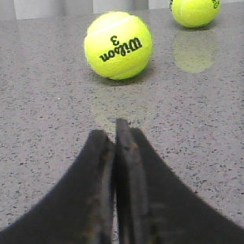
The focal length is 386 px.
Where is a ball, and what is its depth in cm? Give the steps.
Location: (117, 45)
Endpoints: (118, 11), (118, 80)
Apparent size = 80 - 11 = 69 px
Actual size ≈ 6.9 cm
Distance = focal length · actual size / apparent size = 386 · 6.9 / 69 = 38.6 cm
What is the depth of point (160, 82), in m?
0.387
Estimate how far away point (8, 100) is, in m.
0.387
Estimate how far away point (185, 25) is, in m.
0.535
